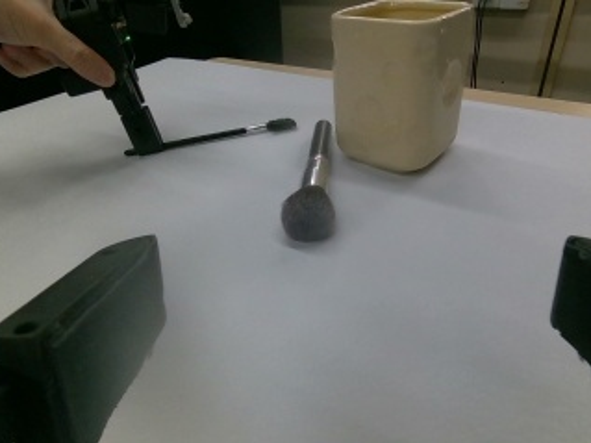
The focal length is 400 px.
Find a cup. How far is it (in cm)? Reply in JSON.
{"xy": [401, 39], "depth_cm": 25.0}
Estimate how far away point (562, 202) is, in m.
0.265
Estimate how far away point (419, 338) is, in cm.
18.8
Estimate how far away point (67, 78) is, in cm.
31.6
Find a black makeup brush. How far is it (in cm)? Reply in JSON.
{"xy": [308, 208], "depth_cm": 24.2}
